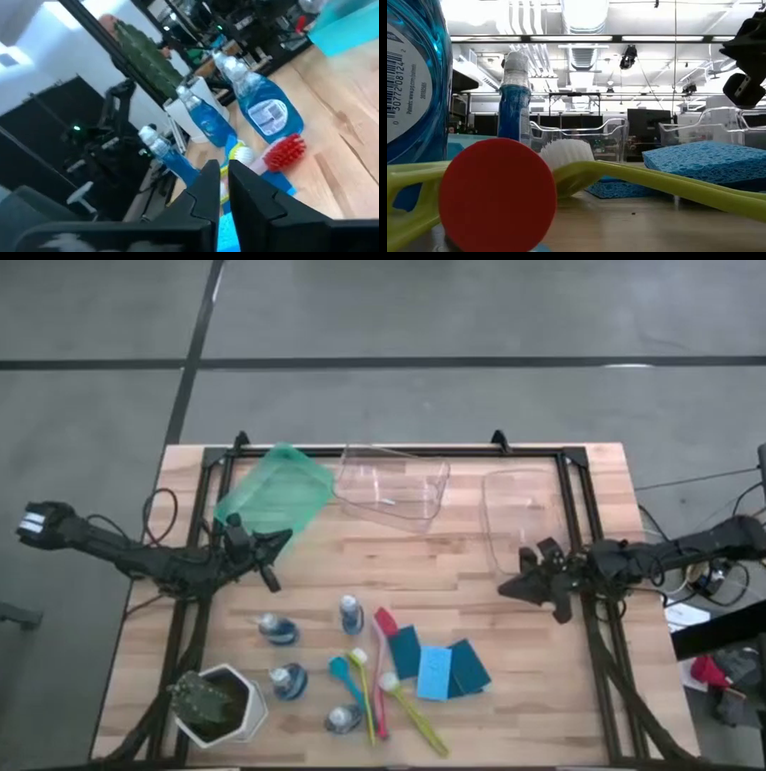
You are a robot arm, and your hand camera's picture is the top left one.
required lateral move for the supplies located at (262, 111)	right
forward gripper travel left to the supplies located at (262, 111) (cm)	27
